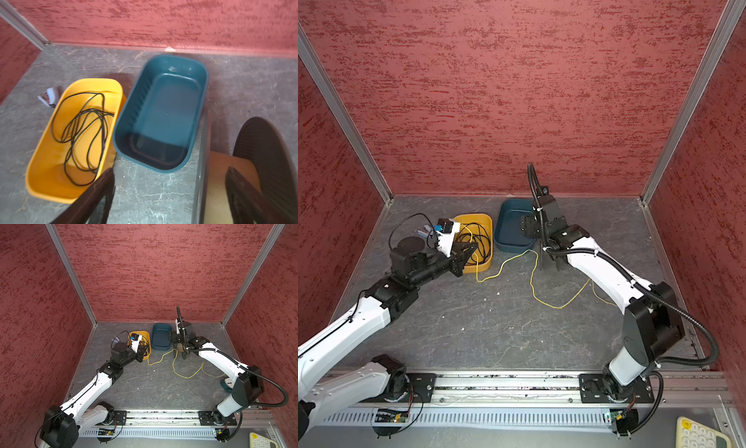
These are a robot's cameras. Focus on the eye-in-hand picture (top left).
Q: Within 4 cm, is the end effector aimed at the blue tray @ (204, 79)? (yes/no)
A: no
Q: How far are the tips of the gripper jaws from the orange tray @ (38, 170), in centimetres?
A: 35.4 cm
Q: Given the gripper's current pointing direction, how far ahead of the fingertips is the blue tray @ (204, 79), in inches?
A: 9.6 in
